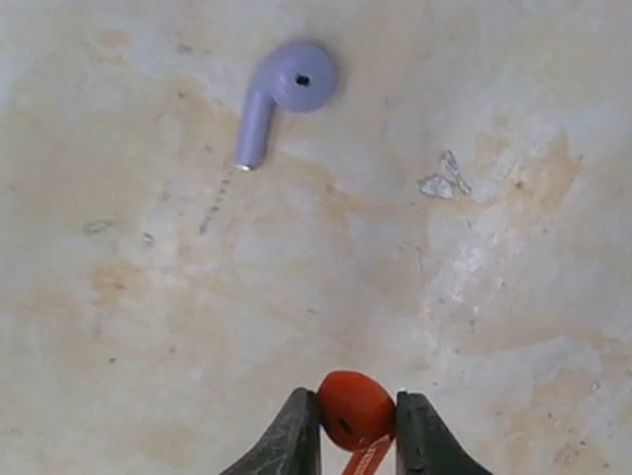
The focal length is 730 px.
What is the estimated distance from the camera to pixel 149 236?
188mm

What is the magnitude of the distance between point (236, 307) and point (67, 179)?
0.052 meters

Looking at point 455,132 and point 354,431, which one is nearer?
point 354,431

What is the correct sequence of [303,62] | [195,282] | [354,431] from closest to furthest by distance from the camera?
1. [354,431]
2. [303,62]
3. [195,282]

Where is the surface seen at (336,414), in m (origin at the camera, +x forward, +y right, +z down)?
(0.135, 0.004, 0.033)

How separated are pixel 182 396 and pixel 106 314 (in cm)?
3.0

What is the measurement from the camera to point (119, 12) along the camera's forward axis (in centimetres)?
17.4

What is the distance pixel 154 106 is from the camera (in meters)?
0.179

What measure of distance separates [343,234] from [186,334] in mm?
50

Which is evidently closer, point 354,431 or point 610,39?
point 354,431

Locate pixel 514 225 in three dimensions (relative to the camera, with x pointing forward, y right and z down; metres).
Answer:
(0.182, 0.050, -0.003)

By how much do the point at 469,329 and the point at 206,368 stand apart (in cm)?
7.1

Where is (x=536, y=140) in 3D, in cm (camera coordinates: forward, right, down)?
(17.6, 5.4, -2.4)

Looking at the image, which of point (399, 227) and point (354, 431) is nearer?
point (354, 431)

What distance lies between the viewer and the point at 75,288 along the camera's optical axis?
19.3 cm

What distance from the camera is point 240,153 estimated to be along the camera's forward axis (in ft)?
0.581

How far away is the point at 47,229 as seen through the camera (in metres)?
0.189

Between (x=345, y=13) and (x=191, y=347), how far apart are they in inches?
3.66

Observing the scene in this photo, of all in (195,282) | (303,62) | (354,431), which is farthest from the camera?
(195,282)

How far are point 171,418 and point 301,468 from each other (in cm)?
11.0

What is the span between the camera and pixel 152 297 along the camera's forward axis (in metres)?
0.192

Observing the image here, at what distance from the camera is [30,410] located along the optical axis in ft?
0.667

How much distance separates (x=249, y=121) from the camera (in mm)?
174
